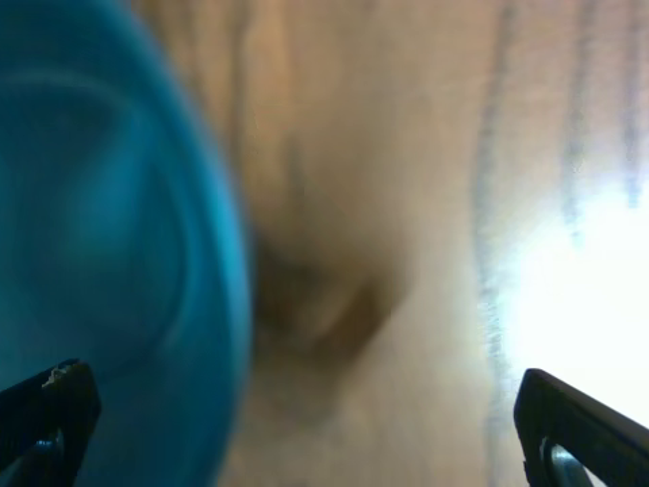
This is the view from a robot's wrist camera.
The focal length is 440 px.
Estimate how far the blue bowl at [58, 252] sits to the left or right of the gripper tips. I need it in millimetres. 82 left
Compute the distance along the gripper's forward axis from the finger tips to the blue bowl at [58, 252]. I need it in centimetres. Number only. 6.0
